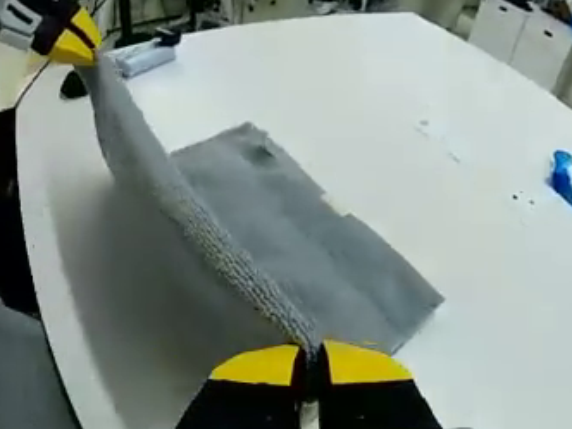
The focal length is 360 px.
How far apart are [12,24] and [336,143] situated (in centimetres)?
42.0

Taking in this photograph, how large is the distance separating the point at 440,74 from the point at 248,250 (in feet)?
2.085

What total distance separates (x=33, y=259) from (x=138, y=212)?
0.434ft

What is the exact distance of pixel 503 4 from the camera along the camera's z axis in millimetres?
1985

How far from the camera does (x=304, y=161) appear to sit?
0.465 meters

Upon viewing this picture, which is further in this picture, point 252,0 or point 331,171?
point 252,0

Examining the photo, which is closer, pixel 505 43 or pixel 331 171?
pixel 331 171

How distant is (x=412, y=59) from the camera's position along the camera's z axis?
2.506 feet

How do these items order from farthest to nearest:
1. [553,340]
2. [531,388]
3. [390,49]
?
1. [390,49]
2. [553,340]
3. [531,388]

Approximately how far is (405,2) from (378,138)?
3.052 m

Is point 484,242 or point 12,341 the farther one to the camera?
point 484,242

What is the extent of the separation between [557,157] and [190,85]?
673 mm

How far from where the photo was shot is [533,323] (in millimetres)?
328

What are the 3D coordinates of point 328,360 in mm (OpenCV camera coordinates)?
(12, 43, 100)

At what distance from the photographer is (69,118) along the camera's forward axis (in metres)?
0.472

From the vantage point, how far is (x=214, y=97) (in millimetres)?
543

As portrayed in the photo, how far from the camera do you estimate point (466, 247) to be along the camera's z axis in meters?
0.397

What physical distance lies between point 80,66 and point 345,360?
32.3 cm

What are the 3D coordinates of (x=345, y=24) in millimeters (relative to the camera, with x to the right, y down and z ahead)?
(156, -501, 863)

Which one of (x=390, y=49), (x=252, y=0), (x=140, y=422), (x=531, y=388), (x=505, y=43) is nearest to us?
(x=140, y=422)

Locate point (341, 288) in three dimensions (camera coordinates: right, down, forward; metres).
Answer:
(0.053, 0.072, 0.343)

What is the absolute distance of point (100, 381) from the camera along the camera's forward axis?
25.4 centimetres

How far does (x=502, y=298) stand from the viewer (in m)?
0.349
